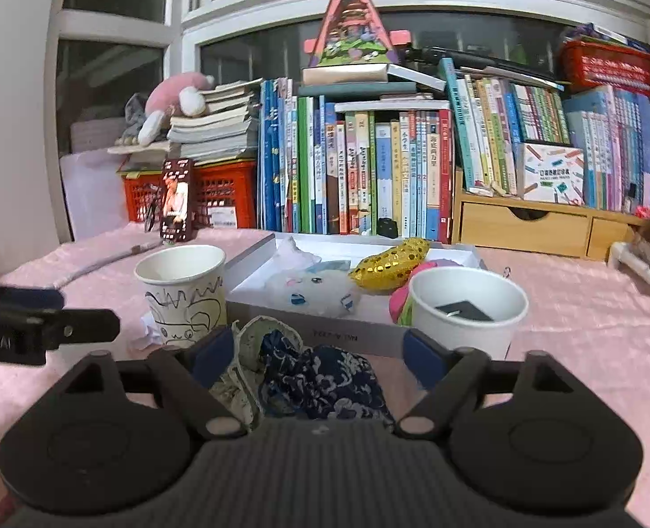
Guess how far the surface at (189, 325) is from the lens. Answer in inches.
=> I'd say 8.9 in.
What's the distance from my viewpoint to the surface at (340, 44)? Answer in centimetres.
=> Depth: 55.2 cm.
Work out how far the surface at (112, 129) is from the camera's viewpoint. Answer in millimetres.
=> About 643 mm from the camera.
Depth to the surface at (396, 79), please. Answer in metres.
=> Close to 0.506 m.
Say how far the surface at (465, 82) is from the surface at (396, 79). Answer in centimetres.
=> Estimated: 12.6 cm.
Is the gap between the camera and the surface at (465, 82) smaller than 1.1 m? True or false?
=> True.
